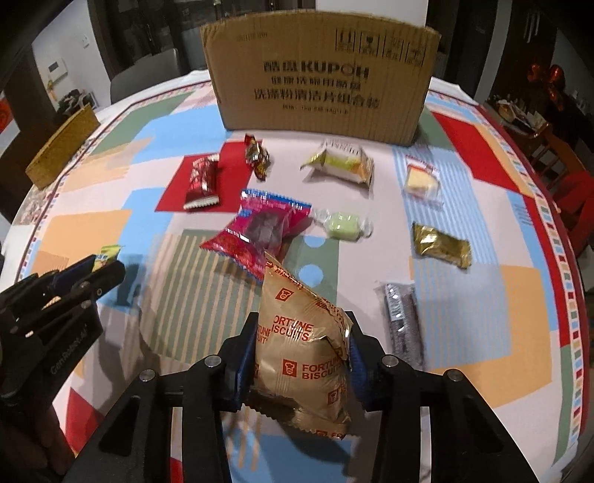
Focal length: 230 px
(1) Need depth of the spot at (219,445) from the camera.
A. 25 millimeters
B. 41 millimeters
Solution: B.
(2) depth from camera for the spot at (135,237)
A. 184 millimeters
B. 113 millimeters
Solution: A.
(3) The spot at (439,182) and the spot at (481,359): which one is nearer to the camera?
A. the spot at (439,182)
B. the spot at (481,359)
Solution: B.
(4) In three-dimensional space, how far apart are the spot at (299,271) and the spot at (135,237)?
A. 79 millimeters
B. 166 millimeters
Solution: B.
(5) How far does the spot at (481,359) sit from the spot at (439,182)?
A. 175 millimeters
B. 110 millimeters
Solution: A.
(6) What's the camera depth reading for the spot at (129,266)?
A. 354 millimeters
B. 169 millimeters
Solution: B.
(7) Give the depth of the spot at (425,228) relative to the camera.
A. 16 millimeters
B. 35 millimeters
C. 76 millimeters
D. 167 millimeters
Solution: D.
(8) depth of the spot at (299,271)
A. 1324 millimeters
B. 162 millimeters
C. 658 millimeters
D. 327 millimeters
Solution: B.
